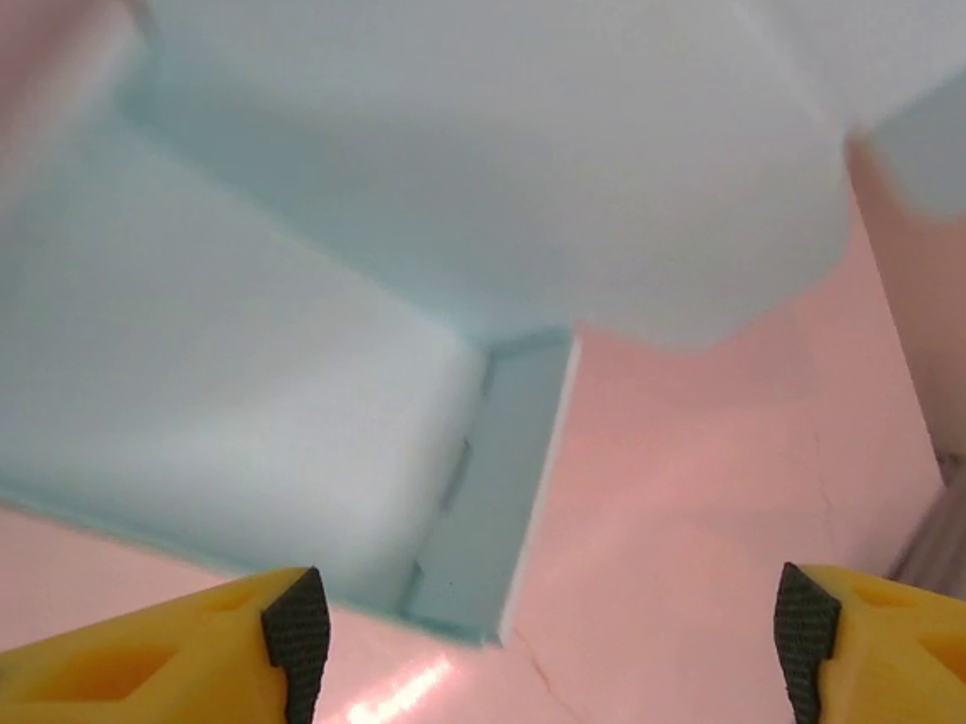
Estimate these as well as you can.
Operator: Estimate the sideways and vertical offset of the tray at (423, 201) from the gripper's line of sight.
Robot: 3.7 cm to the left, then 2.8 cm up
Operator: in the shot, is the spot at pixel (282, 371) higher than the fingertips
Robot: yes
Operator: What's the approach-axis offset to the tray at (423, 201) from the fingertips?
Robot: ~12.4 cm
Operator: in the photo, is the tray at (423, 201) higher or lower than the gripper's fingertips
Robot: higher
